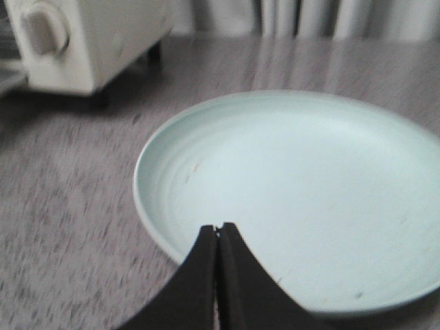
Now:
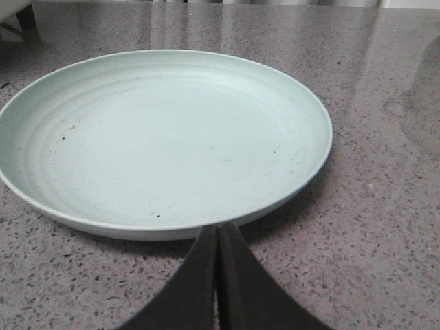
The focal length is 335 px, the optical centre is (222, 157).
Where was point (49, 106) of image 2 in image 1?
[176, 146]
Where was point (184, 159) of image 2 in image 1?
[302, 215]
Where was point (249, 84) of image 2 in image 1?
[371, 137]
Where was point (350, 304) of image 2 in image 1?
out of view
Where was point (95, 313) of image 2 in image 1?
out of view
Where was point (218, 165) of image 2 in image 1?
[339, 228]
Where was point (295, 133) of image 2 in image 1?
[428, 201]
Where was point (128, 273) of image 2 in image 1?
out of view
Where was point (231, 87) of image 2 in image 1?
[350, 138]
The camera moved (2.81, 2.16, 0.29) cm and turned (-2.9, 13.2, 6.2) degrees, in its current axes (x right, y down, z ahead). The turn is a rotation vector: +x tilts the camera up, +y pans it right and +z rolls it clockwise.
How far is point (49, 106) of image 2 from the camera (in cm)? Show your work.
In image 1: (176, 146)
Lens distortion: small
Without the rotation = (176, 146) rotated by (2.9, -13.2, -6.2) degrees = (91, 137)
Shift in x = 91 − 49 = 42 px
Pixels from centre = 91 − 222 = -131 px
Depth = (focal length × move right − pixels from centre × move ahead) ÷ shift = (335 × 2.81 − (-131) × 0.29) ÷ 42 = (941.35 − (-37.99)) ÷ 42 = 979.34 ÷ 42 = 23.3 cm
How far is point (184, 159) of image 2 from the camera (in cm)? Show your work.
In image 1: (302, 215)
Lens distortion: small
Without the rotation = (302, 215) rotated by (2.9, -13.2, -6.2) degrees = (228, 192)
Shift in x = 228 − 184 = 44 px
Pixels from centre = 228 − 222 = 6 px
Depth = (focal length × move right − pixels from centre × move ahead) ÷ shift = (335 × 2.81 − 6 × 0.29) ÷ 44 = (941.35 − 1.74) ÷ 44 = 939.61 ÷ 44 = 21.4 cm
